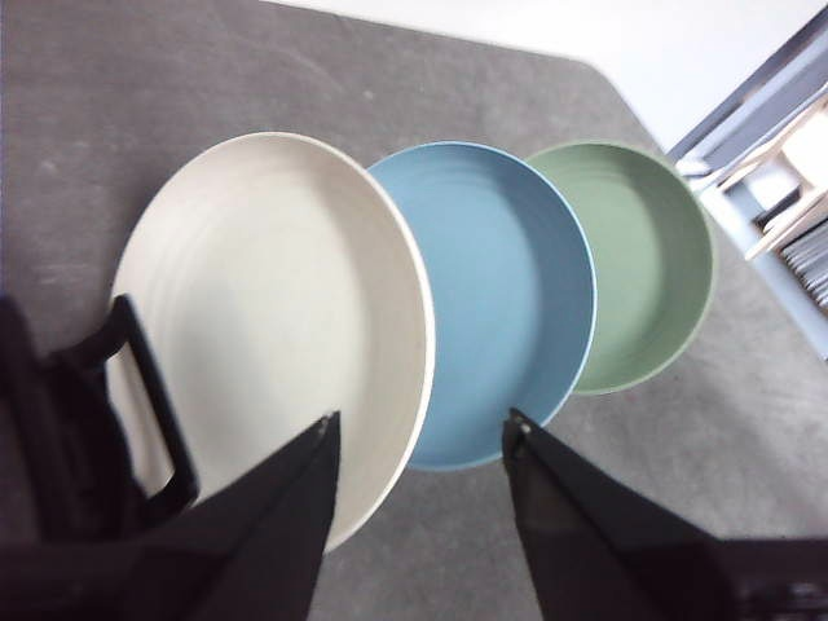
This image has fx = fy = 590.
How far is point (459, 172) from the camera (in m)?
0.38
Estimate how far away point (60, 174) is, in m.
0.40
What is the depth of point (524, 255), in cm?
36.7
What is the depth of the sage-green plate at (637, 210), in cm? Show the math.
Real size ≈ 18.7 cm
Opposite edges: (608, 144), (655, 373)
Apparent size = sqrt((655 - 608)^2 + (373 - 144)^2) = 234 px
Depth = focal length * real size / apparent size = 590 * 18.7 / 234 = 47.1 cm
